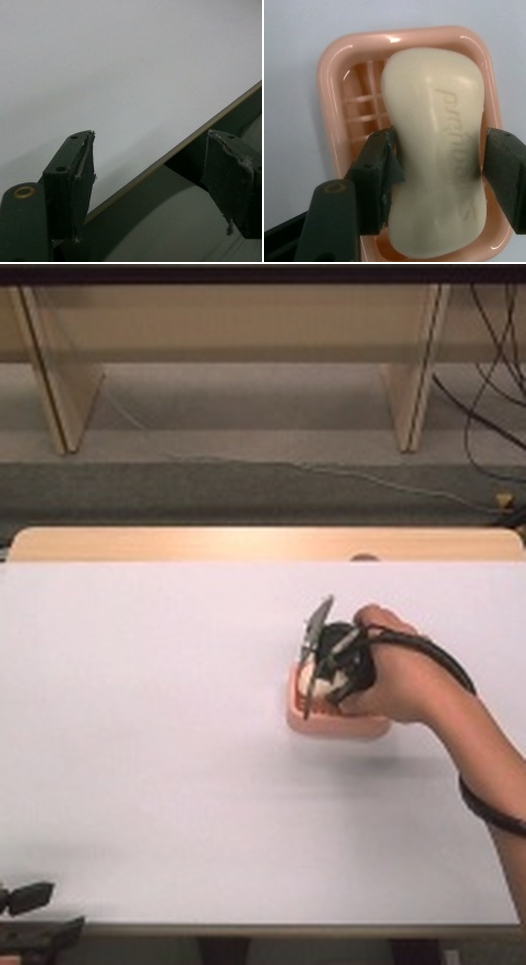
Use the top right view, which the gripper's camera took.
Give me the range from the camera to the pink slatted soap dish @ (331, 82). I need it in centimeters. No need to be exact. 11 cm
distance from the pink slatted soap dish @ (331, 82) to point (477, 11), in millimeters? 105 mm
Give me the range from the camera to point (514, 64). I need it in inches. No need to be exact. 6 in
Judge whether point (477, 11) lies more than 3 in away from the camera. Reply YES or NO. YES
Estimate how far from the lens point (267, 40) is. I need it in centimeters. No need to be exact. 12 cm
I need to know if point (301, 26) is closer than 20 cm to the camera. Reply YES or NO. YES
